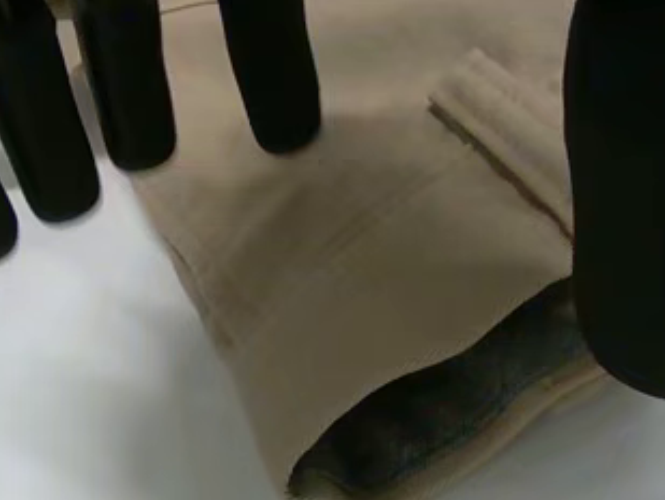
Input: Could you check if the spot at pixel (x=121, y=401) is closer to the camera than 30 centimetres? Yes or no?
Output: Yes
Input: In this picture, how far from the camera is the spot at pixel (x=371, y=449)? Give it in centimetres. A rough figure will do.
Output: 15 centimetres
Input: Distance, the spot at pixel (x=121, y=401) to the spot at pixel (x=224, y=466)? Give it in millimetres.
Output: 45 millimetres
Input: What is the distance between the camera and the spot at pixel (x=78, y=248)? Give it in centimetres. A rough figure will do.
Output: 27 centimetres
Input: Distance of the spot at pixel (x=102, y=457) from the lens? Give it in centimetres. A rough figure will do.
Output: 19 centimetres
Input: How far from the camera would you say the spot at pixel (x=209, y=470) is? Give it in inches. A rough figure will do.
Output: 7 inches
